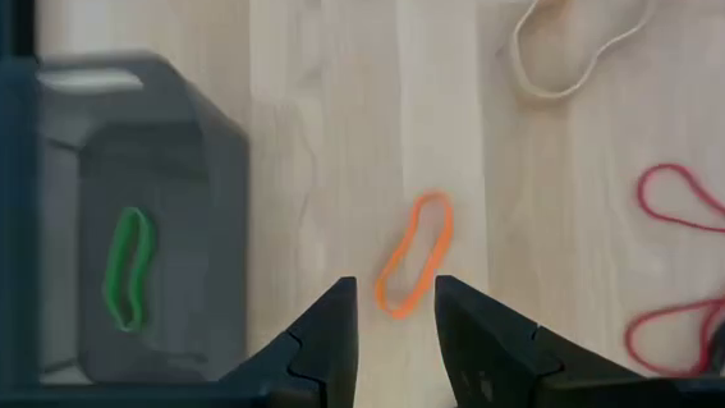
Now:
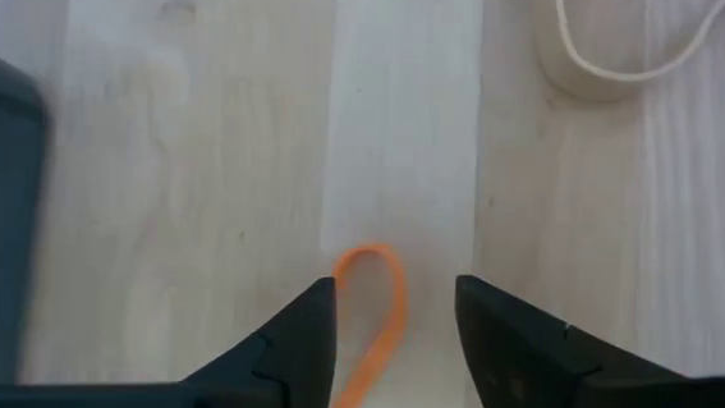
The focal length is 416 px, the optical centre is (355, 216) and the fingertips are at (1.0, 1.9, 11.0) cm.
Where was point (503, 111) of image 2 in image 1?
[493, 119]
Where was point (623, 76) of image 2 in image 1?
[553, 94]
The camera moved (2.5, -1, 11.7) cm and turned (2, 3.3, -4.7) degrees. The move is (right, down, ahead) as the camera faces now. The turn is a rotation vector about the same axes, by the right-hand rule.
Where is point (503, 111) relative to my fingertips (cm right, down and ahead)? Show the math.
Same point in image 1: (493, 119)
Lens distortion: small
With the camera's turn undone = (493, 119) rotated by (-2, -3.3, 4.7) degrees = (473, 146)
Parallax in y = 146 - 111 = 35 px
Pixels from centre = 146 - 216 = -70 px
Depth = (focal length × move down - pixels from centre × move ahead) / parallax = (416 × (-1) - (-70) × 11.7) / 35 = (-416 - (-819)) / 35 = 403 / 35 = 11.5 cm
Right of the camera = (x - centre x) × depth / focal length = (503 - 355) × 11.5 / 416 = 4.1 cm
Down from the camera = (y - centre y) × depth / focal length = (111 - 216) × 11.5 / 416 = -2.9 cm
Offset = (right, down, depth) - fingertips = (4.1, -2.9, 11.5) - (1.0, 1.9, 11.0) = (3.1, -4.8, 0.5) cm
Is that point where the fingertips would close? no
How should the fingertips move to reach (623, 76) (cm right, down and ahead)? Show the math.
Same point in image 1: (553, 94)
Lens distortion: small
With the camera's turn undone = (553, 94) rotated by (-2, -3.3, 4.7) degrees = (531, 128)
Parallax in x = 531 - 623 = -92 px
Pixels from centre = 531 - 355 = 176 px
Depth = (focal length × move right - pixels from centre × move ahead) / parallax = (416 × 2.5 - 176 × 11.7) / (-92) = (1040 - 2059.2) / (-92) = -1019.2 / (-92) = 11.1 cm
Right of the camera ≈ 7.3 cm
Down from the camera ≈ -3.8 cm
Offset = (right, down, depth) - fingertips = (7.3, -3.8, 11.1) - (1.0, 1.9, 11.0) = (6.3, -5.7, 0.1) cm
Is that point where the fingertips would close? no
